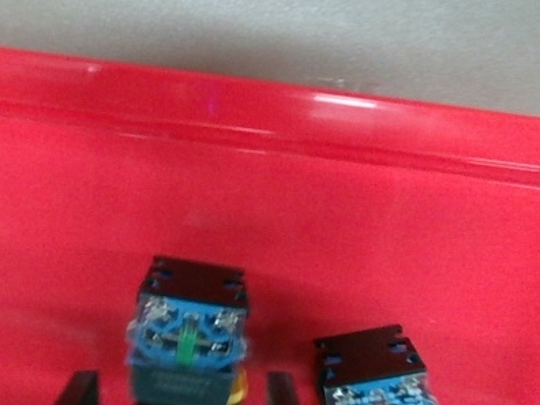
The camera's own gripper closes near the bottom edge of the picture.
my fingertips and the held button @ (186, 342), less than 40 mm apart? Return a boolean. True
